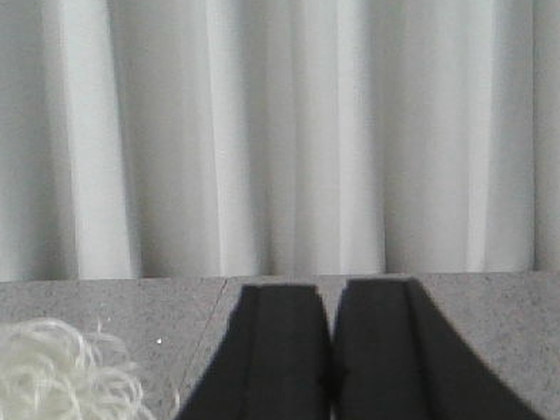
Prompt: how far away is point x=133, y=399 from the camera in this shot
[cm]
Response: approximately 42.4 centimeters

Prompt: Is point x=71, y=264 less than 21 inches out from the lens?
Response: no

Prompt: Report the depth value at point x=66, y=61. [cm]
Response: approximately 73.1 centimeters

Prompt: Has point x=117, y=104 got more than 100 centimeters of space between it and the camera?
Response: no

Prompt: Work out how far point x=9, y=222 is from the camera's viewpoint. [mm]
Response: approximately 788 millimeters

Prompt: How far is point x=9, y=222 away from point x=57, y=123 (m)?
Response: approximately 0.122 meters

